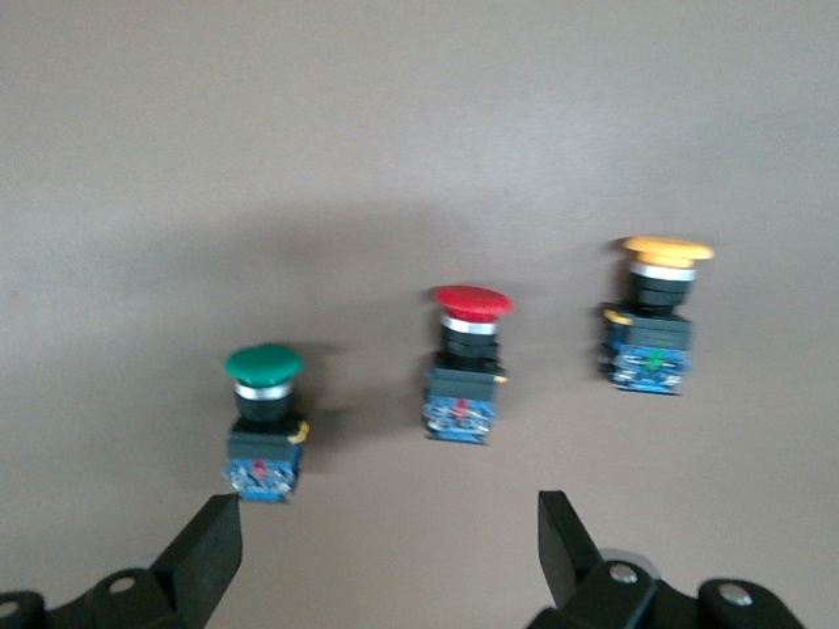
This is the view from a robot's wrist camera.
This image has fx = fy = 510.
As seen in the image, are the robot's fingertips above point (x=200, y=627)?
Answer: Yes.
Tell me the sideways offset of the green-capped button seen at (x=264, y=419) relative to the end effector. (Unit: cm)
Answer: It's 7.0 cm to the left.
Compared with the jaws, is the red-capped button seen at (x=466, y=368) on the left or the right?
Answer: Right.
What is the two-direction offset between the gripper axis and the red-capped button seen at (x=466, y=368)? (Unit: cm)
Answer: Go 3.4 cm to the right and 2.2 cm up.
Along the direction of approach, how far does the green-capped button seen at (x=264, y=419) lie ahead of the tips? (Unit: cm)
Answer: About 9.8 cm.
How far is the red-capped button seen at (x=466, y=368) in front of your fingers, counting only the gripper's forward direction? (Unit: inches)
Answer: About 3.8 in along the axis.
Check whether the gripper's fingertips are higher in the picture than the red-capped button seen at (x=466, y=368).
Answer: No.
